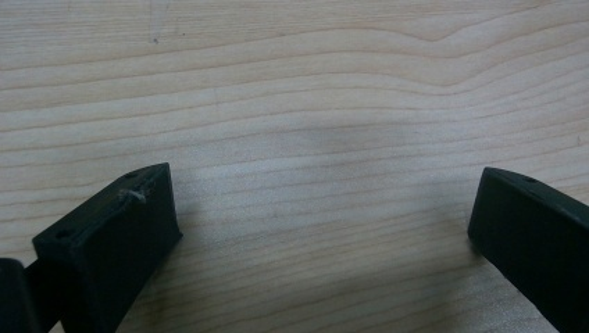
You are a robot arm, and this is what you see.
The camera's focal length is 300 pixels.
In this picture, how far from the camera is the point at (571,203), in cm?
Approximately 6.0 centimeters.
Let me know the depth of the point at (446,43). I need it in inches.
Maybe 5.1 inches.
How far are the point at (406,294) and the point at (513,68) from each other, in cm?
My estimate is 10.4 centimeters.
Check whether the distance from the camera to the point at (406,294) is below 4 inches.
Yes.
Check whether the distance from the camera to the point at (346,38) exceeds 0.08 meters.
Yes.
